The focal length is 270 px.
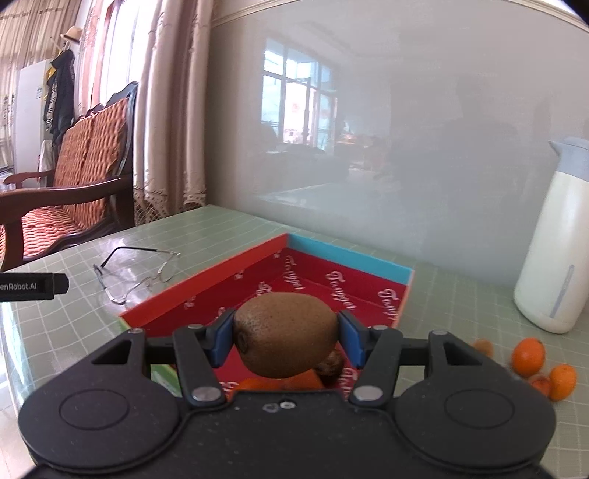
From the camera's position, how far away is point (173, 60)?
54.4 centimetres

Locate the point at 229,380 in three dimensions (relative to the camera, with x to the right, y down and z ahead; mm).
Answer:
(-47, 104, 200)

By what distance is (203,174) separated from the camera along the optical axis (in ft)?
2.238

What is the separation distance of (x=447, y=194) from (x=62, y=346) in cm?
58.2

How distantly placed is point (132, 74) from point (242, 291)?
142.3 cm

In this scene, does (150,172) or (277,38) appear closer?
(277,38)

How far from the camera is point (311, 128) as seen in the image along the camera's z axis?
0.527 m

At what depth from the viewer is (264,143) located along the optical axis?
60.5 centimetres

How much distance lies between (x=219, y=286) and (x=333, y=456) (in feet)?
0.800

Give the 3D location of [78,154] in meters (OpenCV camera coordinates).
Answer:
(-1.053, -0.487, 1.025)

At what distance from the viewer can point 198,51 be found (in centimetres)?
53.7

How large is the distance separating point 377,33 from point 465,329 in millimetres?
520

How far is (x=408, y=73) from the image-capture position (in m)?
0.381

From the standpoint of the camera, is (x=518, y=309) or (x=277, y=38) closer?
(x=518, y=309)

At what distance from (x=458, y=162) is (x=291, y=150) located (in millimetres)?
346

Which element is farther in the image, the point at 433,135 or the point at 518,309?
the point at 433,135

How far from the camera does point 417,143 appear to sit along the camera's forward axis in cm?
41.8

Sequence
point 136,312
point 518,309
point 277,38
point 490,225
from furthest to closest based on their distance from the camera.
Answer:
point 277,38
point 490,225
point 518,309
point 136,312

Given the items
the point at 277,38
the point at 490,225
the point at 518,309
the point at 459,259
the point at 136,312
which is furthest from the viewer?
the point at 277,38

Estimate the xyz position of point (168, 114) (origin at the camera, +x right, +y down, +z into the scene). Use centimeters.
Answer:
(-31.0, -35.2, 59.9)

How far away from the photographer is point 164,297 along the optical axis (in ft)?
0.690

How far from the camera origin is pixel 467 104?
0.341 m

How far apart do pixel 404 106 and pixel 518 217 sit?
279 mm
